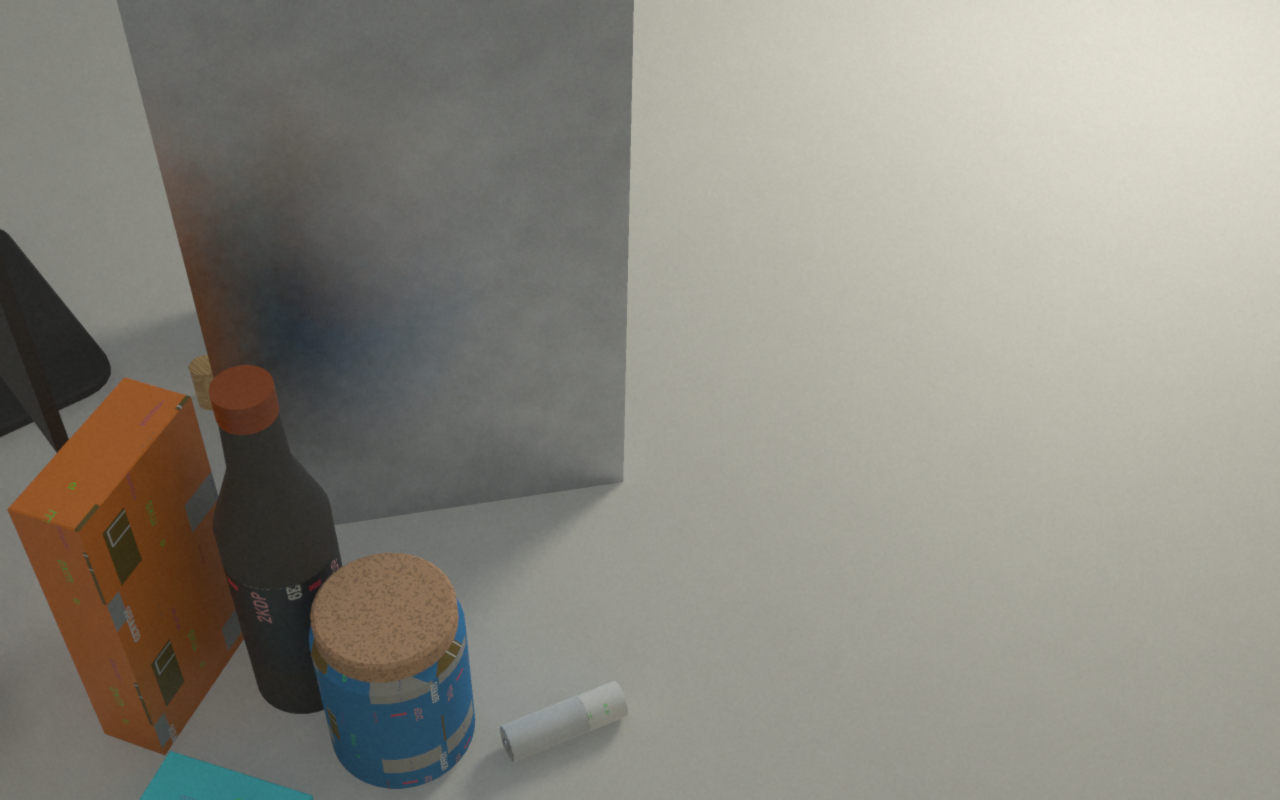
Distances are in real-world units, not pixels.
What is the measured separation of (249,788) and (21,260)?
513mm

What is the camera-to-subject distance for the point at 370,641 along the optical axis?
72.5cm

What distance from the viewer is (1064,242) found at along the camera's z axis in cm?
114.7

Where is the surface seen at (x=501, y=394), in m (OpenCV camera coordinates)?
(-0.083, -0.003, 0.877)

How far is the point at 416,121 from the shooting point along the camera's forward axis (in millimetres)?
731

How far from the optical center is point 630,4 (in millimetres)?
711

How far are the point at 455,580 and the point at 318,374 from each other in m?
0.157

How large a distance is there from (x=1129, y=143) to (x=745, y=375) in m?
0.451

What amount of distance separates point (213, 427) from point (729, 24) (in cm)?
64.9

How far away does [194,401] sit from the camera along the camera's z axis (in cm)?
100.1

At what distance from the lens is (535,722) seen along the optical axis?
803 mm

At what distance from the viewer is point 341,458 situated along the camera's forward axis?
0.886 m

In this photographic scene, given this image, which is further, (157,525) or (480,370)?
(480,370)

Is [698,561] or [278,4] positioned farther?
[698,561]

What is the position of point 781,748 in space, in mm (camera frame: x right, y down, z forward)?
(79, 196, 819)

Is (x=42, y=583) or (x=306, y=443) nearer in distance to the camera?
(x=42, y=583)

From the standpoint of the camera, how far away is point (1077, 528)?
3.080 ft

